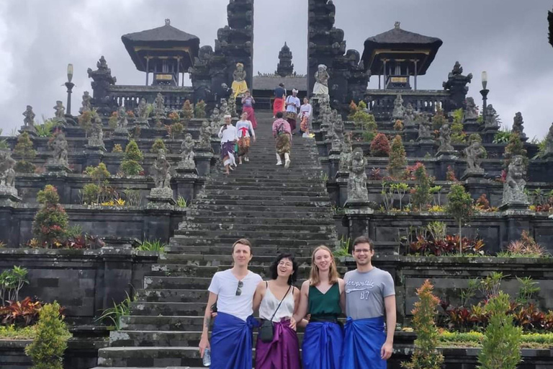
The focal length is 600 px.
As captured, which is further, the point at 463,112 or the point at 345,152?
the point at 463,112

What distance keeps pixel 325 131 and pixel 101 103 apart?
13.7 m

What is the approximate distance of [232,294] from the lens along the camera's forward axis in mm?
5555

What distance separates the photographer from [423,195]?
1315cm

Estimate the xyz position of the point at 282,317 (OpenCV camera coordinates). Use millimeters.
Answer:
(54, 1177, 5340)

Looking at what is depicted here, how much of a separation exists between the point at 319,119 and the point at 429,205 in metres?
8.73

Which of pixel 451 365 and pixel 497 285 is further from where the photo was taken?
pixel 497 285

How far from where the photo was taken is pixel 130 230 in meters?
12.9

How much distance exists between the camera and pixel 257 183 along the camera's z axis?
547 inches

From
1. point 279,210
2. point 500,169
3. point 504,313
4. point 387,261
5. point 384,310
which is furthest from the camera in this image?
point 500,169

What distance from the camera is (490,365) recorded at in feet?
21.4

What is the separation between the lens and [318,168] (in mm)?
15070

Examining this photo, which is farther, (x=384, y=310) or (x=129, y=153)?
(x=129, y=153)

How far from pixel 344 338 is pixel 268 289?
80cm

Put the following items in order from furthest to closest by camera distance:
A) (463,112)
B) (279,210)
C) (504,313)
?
(463,112) → (279,210) → (504,313)

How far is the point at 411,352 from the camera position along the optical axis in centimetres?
770

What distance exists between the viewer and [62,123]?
2367 cm

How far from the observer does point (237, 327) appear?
5477 mm

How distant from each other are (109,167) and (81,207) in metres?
4.91

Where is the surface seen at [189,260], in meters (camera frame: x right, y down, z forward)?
(-1.50, 1.30, 10.33)

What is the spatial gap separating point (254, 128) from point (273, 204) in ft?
27.5

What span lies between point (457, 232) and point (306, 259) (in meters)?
3.88

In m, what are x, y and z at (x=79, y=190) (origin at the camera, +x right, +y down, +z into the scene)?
(-4.97, 0.15, 15.23)
